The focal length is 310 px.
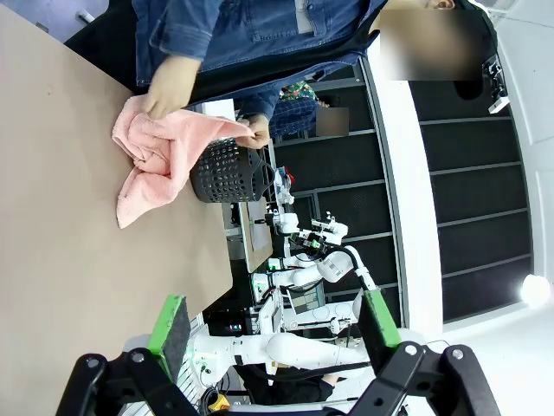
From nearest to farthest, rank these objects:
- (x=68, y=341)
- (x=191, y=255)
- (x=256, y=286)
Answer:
1. (x=68, y=341)
2. (x=191, y=255)
3. (x=256, y=286)

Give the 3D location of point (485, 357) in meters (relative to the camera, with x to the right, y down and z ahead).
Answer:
(2.816, 1.944, 3.245)

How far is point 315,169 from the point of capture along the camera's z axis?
188.62 inches

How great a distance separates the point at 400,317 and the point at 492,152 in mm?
2887

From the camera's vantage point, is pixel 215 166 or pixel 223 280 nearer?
pixel 215 166

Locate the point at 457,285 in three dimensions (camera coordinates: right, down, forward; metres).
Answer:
(2.692, 1.077, 4.044)

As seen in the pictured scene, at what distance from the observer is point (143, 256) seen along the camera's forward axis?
2.093 feet

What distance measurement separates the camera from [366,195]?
15.052ft

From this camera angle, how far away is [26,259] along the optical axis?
0.322m

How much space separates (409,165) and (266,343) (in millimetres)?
3746

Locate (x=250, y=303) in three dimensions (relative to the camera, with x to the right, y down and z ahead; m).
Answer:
(-0.178, 0.637, 2.140)

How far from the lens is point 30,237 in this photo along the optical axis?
1.100ft

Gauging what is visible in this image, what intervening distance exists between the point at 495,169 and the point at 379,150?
73.91 inches

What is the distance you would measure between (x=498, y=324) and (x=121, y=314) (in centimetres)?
505.3

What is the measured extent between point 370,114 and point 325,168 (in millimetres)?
1091

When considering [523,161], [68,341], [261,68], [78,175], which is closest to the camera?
[68,341]

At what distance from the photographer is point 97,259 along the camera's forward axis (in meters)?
0.481

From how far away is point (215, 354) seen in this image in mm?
1047

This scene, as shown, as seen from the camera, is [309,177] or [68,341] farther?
[309,177]

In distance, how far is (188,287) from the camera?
84.7 cm

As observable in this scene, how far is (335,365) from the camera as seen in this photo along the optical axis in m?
0.980

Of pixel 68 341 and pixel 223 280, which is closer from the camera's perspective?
pixel 68 341

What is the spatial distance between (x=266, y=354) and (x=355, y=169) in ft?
12.978
